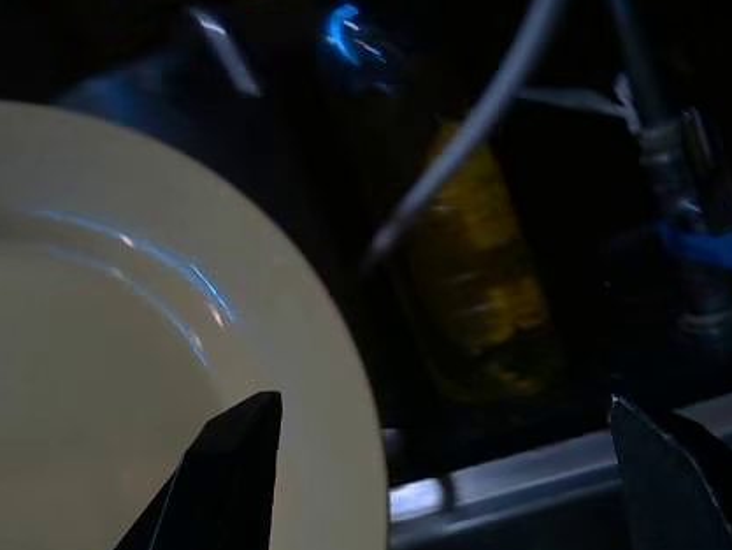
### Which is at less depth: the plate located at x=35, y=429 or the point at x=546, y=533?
plate located at x=35, y=429

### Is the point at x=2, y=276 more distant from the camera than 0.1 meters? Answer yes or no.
yes

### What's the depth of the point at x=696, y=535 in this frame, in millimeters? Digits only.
78

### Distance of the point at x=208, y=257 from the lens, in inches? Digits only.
7.0

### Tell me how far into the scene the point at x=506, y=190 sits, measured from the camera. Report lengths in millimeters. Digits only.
392

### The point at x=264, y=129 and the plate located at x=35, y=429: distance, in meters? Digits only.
0.233

